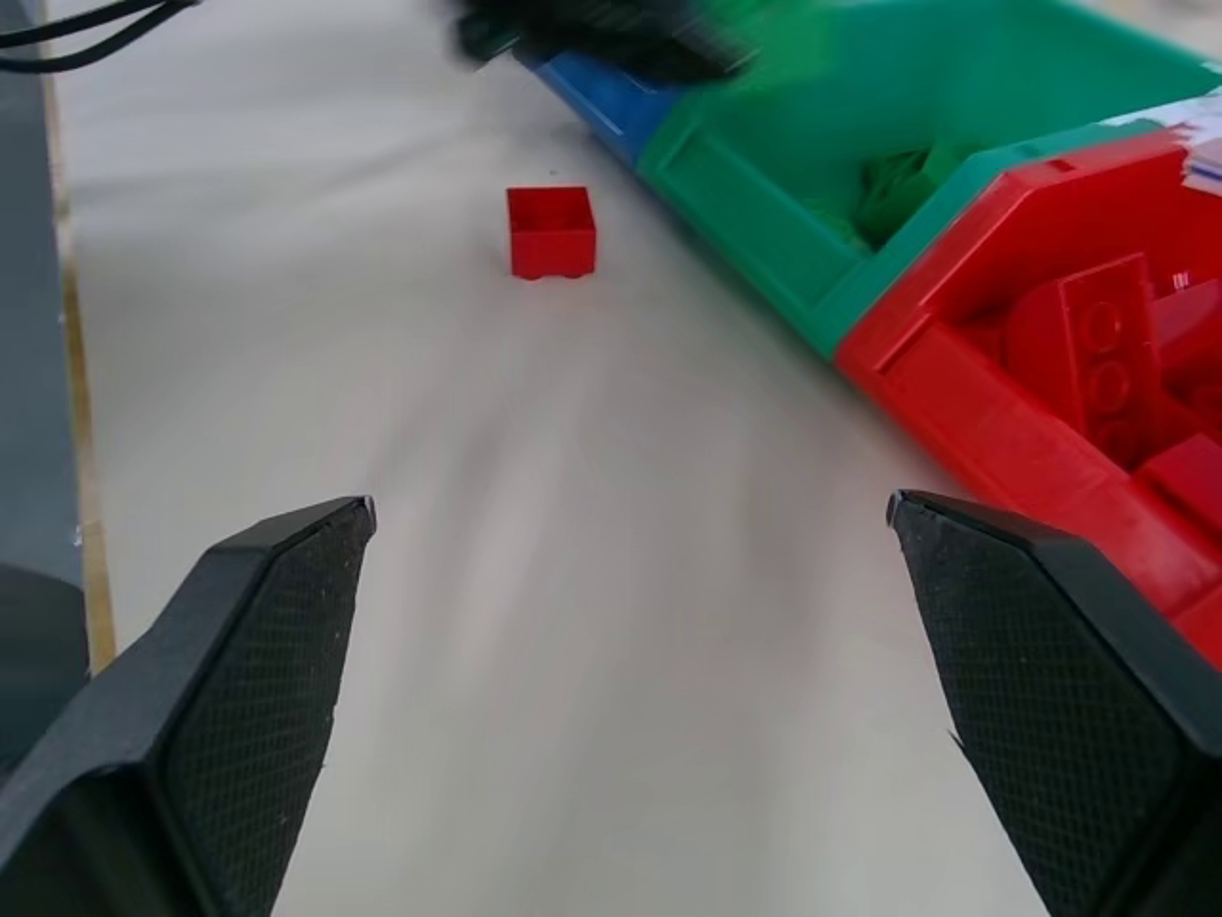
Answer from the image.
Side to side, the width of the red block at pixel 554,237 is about 3.0 cm.
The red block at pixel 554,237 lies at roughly 27.2 cm from the camera.
